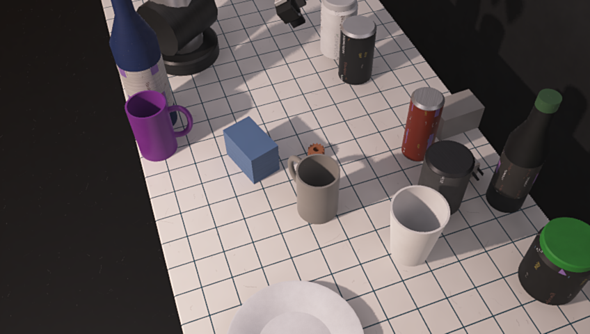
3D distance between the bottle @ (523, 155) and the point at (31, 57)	2249 millimetres
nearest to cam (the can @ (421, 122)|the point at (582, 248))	the point at (582, 248)
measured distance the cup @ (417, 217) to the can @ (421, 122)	156 millimetres
